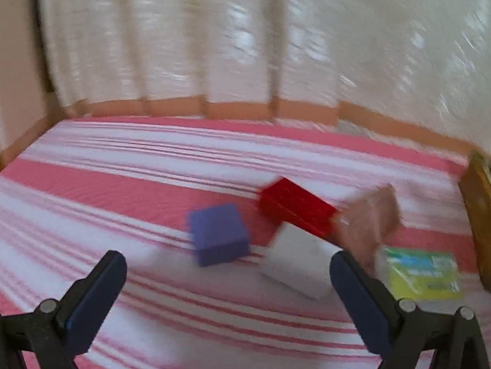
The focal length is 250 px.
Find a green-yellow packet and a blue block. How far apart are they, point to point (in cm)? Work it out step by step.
Green-yellow packet: pixel (423, 274), depth ≈ 12.2 cm
Blue block: pixel (218, 240), depth ≈ 16.5 cm
Offset in the image plane ≈ 14.3 cm
Depth offset = 16.5 - 12.2 = 4.3 cm
Total distance = √(offset in the image plane² + depth offset²) = √(14.3² + 4.3²) = 14.9 cm
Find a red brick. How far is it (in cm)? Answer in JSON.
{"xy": [295, 207], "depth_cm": 18.5}
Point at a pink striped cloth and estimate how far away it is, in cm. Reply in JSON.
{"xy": [113, 189], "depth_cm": 23.7}
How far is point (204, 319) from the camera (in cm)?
13.8
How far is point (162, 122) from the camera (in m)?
0.357
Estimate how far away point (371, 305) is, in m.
0.069
